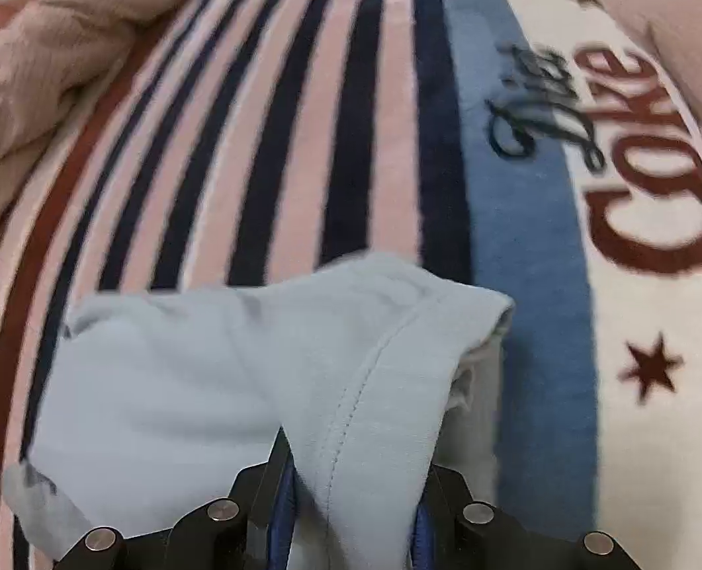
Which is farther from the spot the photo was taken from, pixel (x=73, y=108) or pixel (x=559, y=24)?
pixel (x=73, y=108)

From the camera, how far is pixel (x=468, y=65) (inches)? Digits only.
11.7

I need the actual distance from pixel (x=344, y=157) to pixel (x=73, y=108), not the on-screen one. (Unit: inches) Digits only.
20.5

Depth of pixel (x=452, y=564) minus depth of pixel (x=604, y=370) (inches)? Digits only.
-4.7

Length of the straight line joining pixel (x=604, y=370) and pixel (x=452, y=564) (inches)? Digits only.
6.5

